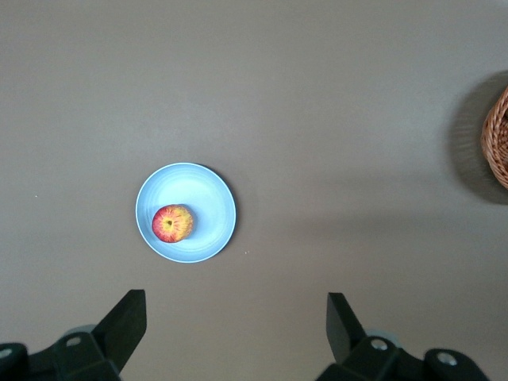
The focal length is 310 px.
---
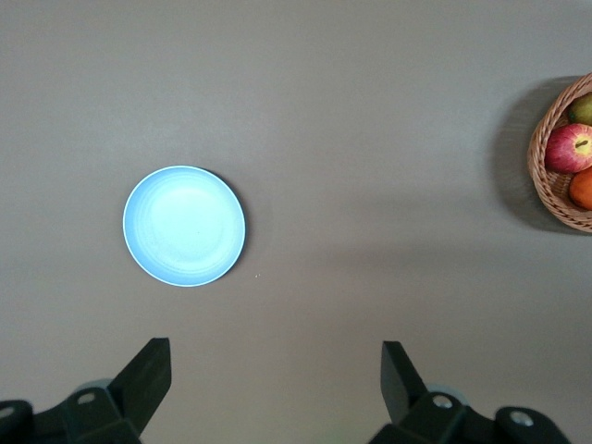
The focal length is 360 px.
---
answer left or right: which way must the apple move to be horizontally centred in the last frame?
left
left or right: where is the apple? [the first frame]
left
